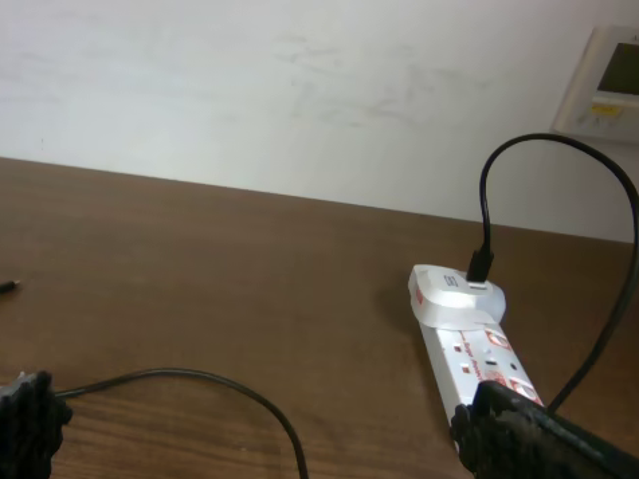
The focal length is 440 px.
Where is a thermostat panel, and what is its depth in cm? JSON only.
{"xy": [632, 81], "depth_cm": 52.1}
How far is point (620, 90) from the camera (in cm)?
52.7
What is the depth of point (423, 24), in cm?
51.7
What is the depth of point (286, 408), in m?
0.302
